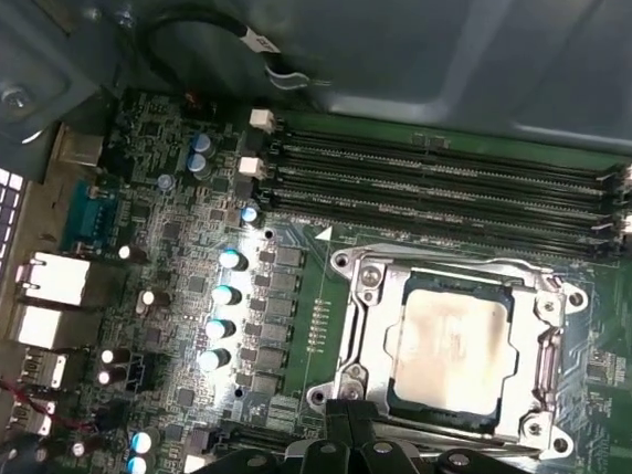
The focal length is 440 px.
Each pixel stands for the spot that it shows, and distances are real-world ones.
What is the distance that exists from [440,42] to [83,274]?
0.149 meters

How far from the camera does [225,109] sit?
202mm

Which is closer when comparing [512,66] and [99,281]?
[512,66]

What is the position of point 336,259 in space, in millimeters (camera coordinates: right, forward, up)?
(9, 185, -9)

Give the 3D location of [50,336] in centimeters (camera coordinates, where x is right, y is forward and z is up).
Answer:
(-9.8, 16.1, -3.7)

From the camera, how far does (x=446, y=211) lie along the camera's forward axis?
18.2cm

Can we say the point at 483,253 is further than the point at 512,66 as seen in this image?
Yes

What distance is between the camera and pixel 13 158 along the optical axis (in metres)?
0.154

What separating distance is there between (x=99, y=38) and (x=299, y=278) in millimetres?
112

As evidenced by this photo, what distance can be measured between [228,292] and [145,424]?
0.066 metres

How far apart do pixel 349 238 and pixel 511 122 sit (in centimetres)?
8.1

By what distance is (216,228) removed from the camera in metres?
0.191

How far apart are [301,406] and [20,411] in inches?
4.33

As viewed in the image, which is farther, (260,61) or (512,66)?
(260,61)

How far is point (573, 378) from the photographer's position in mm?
168

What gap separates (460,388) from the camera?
6.46 inches

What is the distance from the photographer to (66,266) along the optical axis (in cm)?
16.3

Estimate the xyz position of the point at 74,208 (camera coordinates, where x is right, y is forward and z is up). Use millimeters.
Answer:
(-103, 186, 12)

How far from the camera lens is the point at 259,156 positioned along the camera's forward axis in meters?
0.181

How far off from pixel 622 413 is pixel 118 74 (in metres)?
0.231

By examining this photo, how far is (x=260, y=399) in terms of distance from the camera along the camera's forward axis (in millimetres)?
177
